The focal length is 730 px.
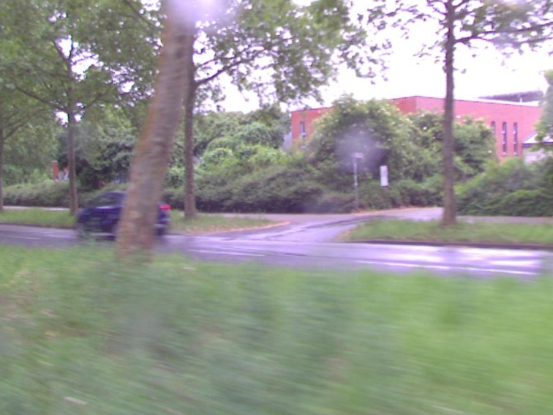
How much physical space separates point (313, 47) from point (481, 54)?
628 cm

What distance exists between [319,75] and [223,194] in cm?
1147

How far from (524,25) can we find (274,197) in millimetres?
16803

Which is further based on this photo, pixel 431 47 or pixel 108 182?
pixel 108 182

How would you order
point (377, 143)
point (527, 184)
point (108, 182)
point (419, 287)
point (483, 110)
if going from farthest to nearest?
point (108, 182)
point (483, 110)
point (377, 143)
point (527, 184)
point (419, 287)

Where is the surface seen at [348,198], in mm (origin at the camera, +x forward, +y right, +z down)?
(31849, 3192, -370)

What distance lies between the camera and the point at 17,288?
8.81m

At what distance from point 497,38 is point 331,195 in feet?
44.4

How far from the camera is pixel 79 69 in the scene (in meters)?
41.4

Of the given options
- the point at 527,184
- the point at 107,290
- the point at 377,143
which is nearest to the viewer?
the point at 107,290

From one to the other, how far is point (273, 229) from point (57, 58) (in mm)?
15543

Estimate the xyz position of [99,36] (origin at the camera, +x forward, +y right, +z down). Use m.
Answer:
(32.14, -7.60, -7.19)

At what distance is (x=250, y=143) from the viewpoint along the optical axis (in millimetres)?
49956

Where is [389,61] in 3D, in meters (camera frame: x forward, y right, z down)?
(24.30, 3.84, -4.79)

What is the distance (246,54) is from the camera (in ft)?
91.0

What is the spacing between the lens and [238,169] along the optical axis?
4069 cm

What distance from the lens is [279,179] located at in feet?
119

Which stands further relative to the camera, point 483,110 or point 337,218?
point 483,110

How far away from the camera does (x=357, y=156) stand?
31.8 m

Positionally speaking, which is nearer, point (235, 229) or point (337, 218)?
point (235, 229)

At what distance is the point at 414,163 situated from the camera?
37.8 metres

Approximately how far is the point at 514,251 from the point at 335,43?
43.4ft

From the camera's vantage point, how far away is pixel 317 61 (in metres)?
27.9
